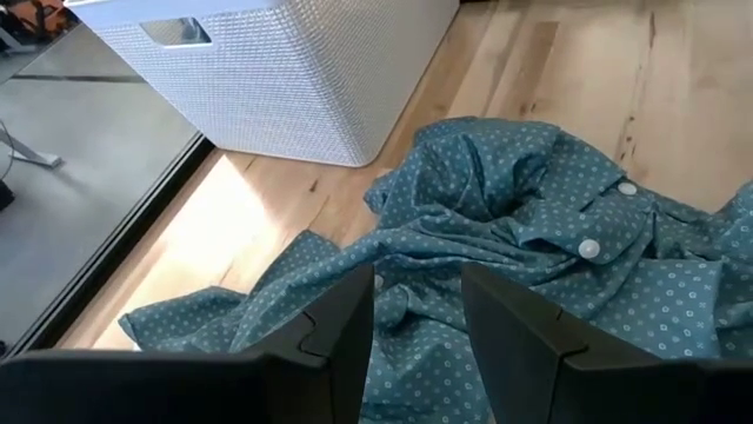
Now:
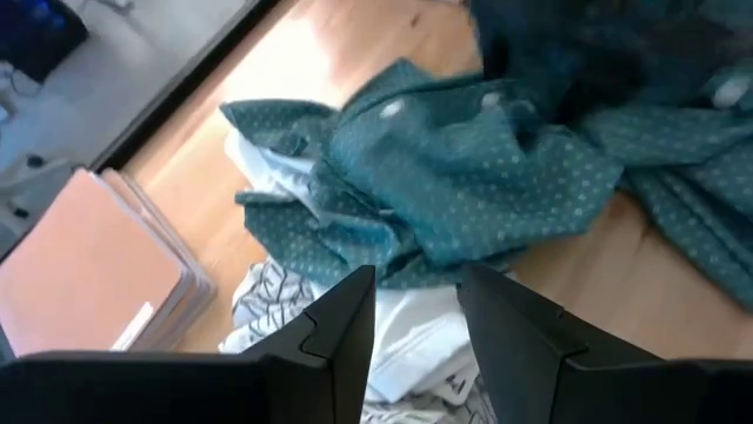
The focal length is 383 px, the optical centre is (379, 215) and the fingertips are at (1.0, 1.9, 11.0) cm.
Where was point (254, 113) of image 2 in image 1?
[157, 320]
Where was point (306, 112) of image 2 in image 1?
[214, 304]
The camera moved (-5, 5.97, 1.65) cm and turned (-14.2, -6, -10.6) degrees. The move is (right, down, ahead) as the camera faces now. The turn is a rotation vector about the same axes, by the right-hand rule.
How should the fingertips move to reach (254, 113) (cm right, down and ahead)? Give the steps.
Match in image 1: (157, 320)
Lens distortion: small
Without the rotation = (157, 320) rotated by (14.2, 6, 10.6) degrees = (206, 185)
Parallax in y = 185 − 113 = 72 px
Pixels from centre = 185 − 215 = -30 px
Depth = (focal length × move down − pixels from centre × move ahead) ÷ parallax = (383 × 5.97 − (-30) × 1.65) ÷ 72 = (2286.51 − (-49.5)) ÷ 72 = 2336.01 ÷ 72 = 32.4 cm
Right of the camera = (x − centre x) × depth ÷ focal length = (254 − 379) × 32.4 ÷ 383 = -10.6 cm
Down from the camera = (y − centre y) × depth ÷ focal length = (113 − 215) × 32.4 ÷ 383 = -8.6 cm
From the fingertips = (right, down, depth) − fingertips = (-10.6, -8.6, 32.4) − (1.0, 1.9, 11.0) = (-11.6, -10.5, 21.4) cm
Between the fingers? no
